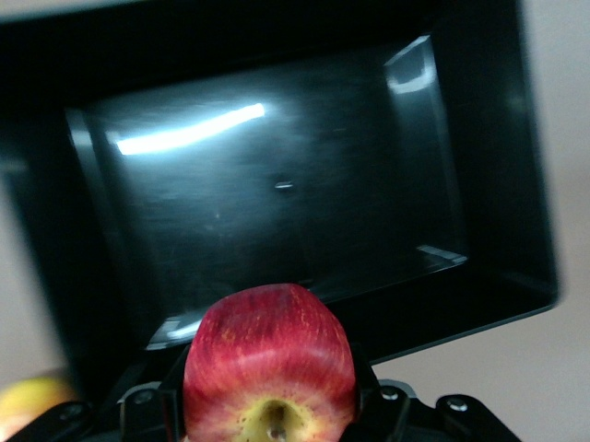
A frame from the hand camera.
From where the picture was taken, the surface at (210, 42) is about 25 centimeters away.
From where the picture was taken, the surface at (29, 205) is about 21 centimeters away.
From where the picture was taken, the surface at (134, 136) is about 28 centimeters away.
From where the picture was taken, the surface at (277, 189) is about 31 centimeters away.
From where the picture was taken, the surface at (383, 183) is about 32 centimeters away.
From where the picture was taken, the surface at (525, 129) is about 25 centimeters away.
